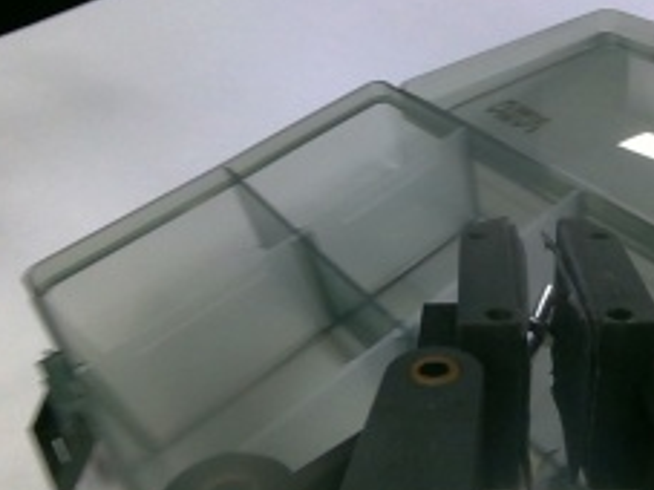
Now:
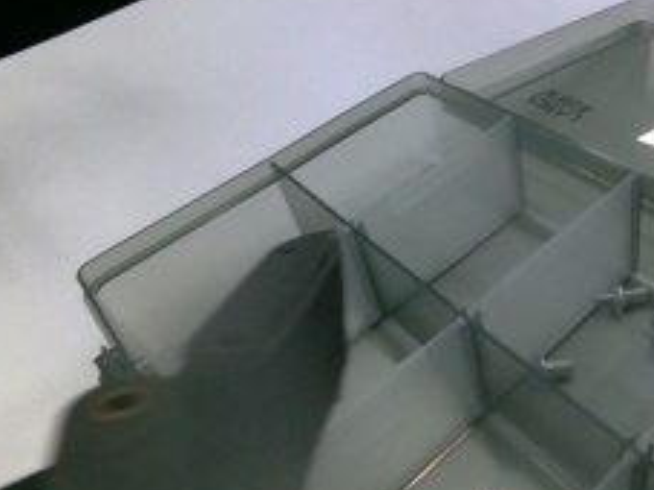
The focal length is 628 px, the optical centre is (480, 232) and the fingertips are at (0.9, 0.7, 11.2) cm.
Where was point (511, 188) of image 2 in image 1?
[464, 198]
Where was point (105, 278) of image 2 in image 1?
[54, 280]
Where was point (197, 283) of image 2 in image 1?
[151, 286]
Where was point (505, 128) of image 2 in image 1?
[458, 139]
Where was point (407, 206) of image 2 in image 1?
[358, 214]
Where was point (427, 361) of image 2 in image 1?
[365, 368]
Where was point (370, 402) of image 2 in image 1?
[310, 404]
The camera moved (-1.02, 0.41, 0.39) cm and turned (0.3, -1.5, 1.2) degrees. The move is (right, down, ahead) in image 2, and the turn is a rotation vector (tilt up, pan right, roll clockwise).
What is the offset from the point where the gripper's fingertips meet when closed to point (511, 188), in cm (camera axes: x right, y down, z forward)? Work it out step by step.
Match in image 1: (464, 198)
Lens distortion: small
Corrected for the turn = (464, 198) rotated by (-0.3, 1.5, -1.2) degrees = (480, 201)
Disparity in x = 480 - 511 = -31 px
Pixels from centre = 480 - 480 = 0 px
Depth = (focal length * move right - pixels from centre * move ahead) / disparity = (628 * (-1.02) - 0 * 0.39) / (-31) = (-640.56 - 0) / (-31) = -640.56 / (-31) = 20.7 cm
Right of the camera = (x - centre x) * depth / focal length = (511 - 480) * 20.7 / 628 = 1.0 cm
Down from the camera = (y - centre y) * depth / focal length = (188 - 232) * 20.7 / 628 = -1.5 cm
From the fingertips = (right, down, depth) - fingertips = (1.0, -1.5, 20.7) - (0.9, 0.7, 11.2) = (0.1, -2.2, 9.5) cm
Between the fingers? no
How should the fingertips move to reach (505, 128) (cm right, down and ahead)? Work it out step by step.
Match in image 1: (458, 139)
Lens distortion: small
Corrected for the turn = (458, 139) rotated by (-0.3, 1.5, -1.2) degrees = (473, 143)
Disparity in x = 473 - 505 = -32 px
Pixels from centre = 473 - 480 = -7 px
Depth = (focal length * move right - pixels from centre * move ahead) / disparity = (628 * (-1.02) - (-7) * 0.39) / (-32) = (-640.56 - (-2.73)) / (-32) = -637.83 / (-32) = 19.9 cm
Right of the camera = (x - centre x) * depth / focal length = (505 - 480) * 19.9 / 628 = 0.8 cm
Down from the camera = (y - centre y) * depth / focal length = (128 - 232) * 19.9 / 628 = -3.3 cm
From the fingertips = (right, down, depth) - fingertips = (0.8, -3.3, 19.9) - (0.9, 0.7, 11.2) = (-0.1, -4.0, 8.7) cm
Between the fingers? no
